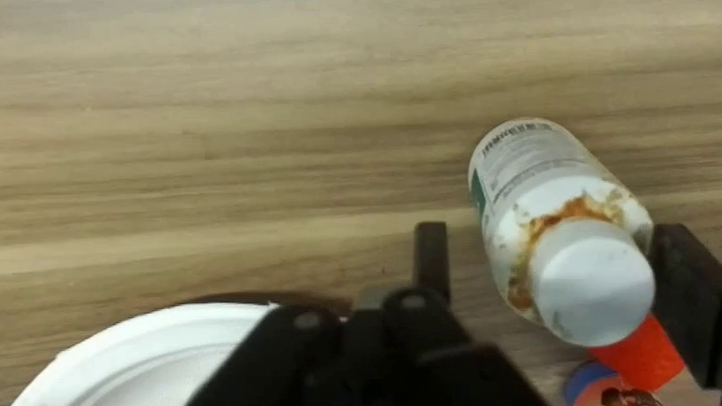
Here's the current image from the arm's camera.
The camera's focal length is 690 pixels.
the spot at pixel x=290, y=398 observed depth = 0.101 metres.
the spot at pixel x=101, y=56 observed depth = 0.238 metres.
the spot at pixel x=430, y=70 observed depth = 0.229 metres.
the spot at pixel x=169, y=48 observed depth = 0.235 metres.
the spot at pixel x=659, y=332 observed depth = 0.206 metres.
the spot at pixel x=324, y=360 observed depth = 0.113 metres.
